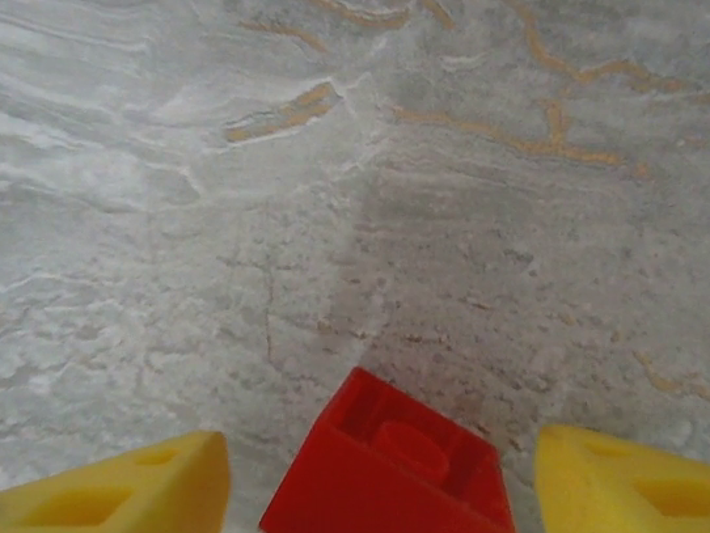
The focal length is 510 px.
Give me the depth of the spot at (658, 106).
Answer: It's about 9.0 centimetres away.
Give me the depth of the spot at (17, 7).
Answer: It's about 11.1 centimetres away.
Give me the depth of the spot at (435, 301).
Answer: It's about 9.9 centimetres away.
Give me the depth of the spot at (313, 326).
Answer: It's about 10.3 centimetres away.
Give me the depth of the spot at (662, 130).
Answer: It's about 9.0 centimetres away.
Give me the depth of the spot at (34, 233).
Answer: It's about 11.3 centimetres away.
